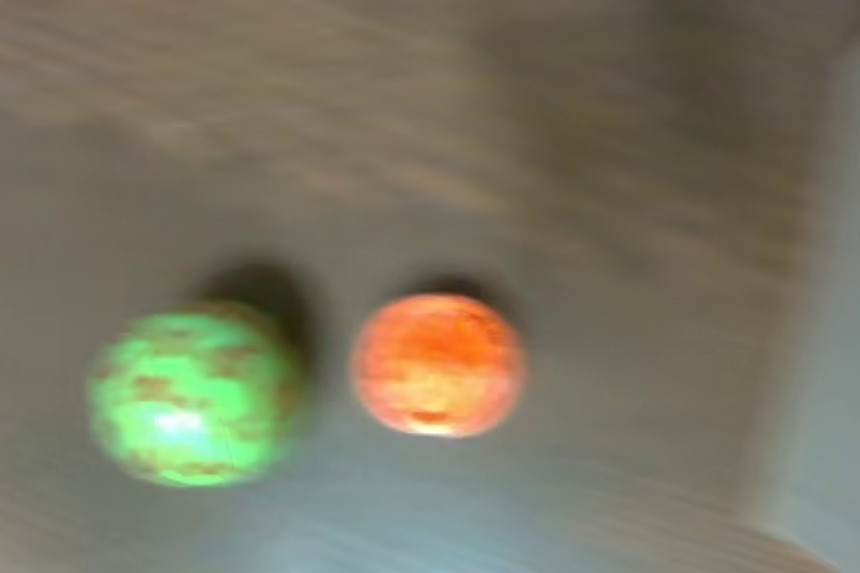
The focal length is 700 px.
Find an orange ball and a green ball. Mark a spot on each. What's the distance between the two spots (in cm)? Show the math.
Orange ball: pixel (440, 355), depth ≈ 25.2 cm
Green ball: pixel (198, 383), depth ≈ 22.0 cm
Difference across the image ≈ 7.8 cm
Depth difference = 25.2 - 22.0 = 3.2 cm
Distance = √(difference across the image² + depth difference²) = √(7.8² + 3.2²) = 8.4 cm
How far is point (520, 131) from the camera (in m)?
0.28
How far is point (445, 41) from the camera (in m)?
0.28
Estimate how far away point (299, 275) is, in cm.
28.3
